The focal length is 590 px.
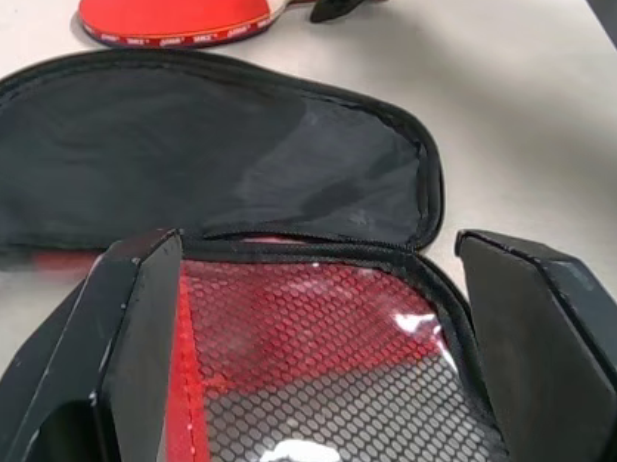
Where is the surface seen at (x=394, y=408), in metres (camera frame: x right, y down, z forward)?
(0.026, 0.055, 0.183)

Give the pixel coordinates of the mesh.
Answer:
(304, 343)

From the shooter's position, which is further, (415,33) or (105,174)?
(415,33)

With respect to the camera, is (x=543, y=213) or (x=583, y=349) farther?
(x=543, y=213)

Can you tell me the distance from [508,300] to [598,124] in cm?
30.7

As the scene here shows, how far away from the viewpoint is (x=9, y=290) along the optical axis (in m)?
0.260

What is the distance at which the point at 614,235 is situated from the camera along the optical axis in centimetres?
28.2

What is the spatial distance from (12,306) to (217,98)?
7.12 inches

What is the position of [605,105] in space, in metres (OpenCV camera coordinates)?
(0.185, -0.078, 0.363)

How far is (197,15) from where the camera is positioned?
455 mm

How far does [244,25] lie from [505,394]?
0.403 metres

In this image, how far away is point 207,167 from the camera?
315mm

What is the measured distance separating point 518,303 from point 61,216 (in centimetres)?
25.2

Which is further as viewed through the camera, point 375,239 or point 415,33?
point 415,33

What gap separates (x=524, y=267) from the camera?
82mm

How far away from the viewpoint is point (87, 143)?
33.1 cm

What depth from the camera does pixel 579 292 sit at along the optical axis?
74 millimetres

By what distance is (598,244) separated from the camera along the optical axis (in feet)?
0.911
